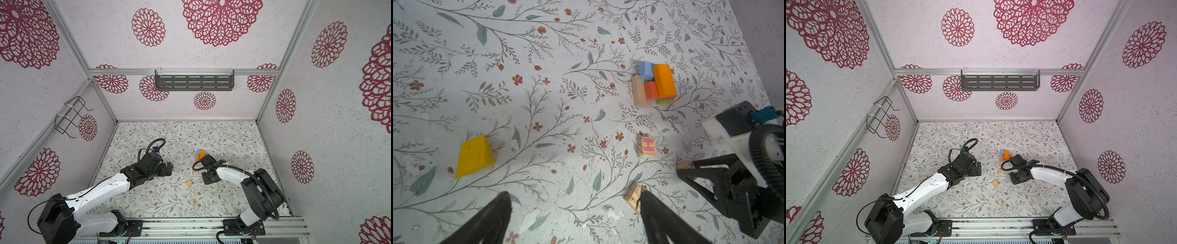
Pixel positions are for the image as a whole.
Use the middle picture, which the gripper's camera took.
What lateral offset do the fingertips have to make up to be aligned with the yellow block at (474, 156)?
Just about 0.120m to the left.
Along the gripper's forward direction, how far do the fingertips have left to the loose bar at (633, 197)?
Still 0.082m.
Ignoring left-right and up-down, how far ahead of the fingers along the gripper's axis is the yellow block at (474, 156)?
0.068m from the fingertips.
